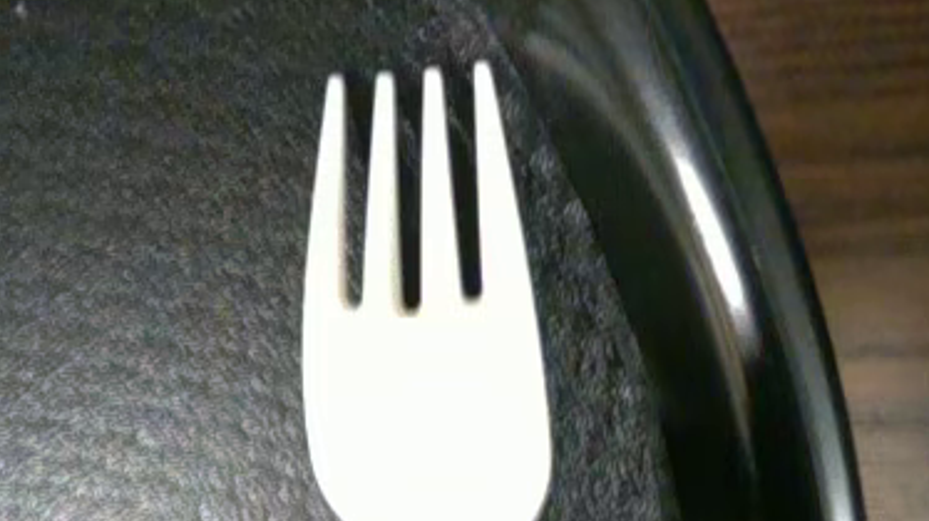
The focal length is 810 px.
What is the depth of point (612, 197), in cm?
8.7
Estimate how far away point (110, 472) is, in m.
0.108
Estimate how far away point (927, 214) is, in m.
0.086
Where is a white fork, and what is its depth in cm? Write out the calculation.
Position in the image: (423, 378)
Opposite edges: (305, 387), (539, 363)
Size in the image = √((539 - 305)² + (387 - 363)²) = 235 px
True size ≈ 2.7 cm
Depth = focal length × true size / size in the image = 810 × 2.7 / 235 = 9.3 cm
